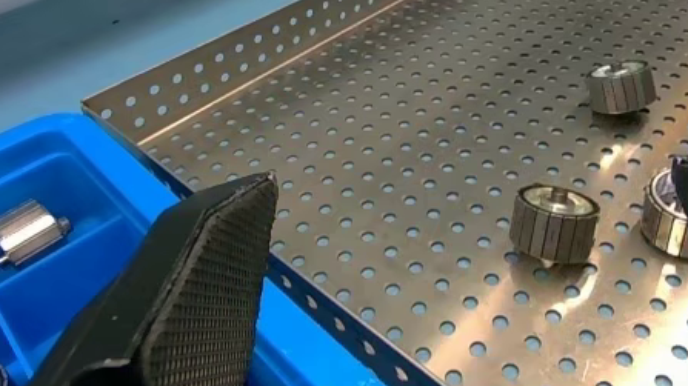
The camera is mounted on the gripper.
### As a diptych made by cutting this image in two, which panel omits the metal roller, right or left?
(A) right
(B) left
(B) left

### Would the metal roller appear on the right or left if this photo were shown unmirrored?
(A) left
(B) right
(B) right

